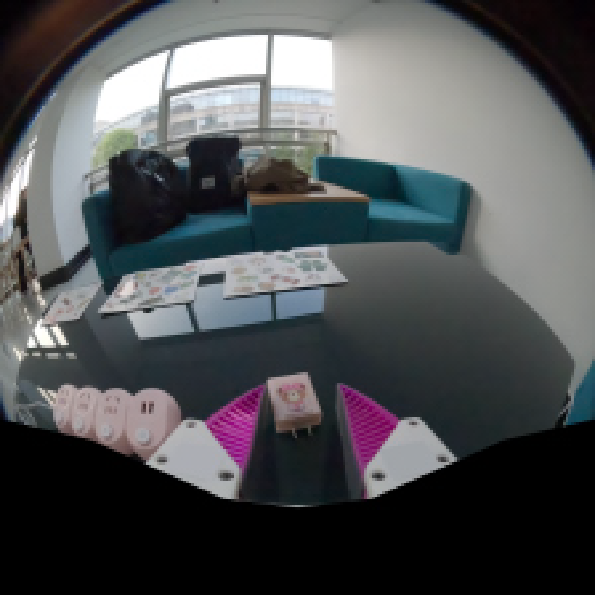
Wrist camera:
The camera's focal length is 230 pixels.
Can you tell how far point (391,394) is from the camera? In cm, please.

21.5 cm

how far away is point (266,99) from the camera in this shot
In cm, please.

204.2 cm

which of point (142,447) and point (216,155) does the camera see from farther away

point (216,155)

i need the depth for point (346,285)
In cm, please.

39.7 cm

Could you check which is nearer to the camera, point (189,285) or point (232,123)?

point (189,285)

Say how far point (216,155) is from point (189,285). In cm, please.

96.2 cm

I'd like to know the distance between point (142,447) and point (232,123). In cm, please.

310.8 cm

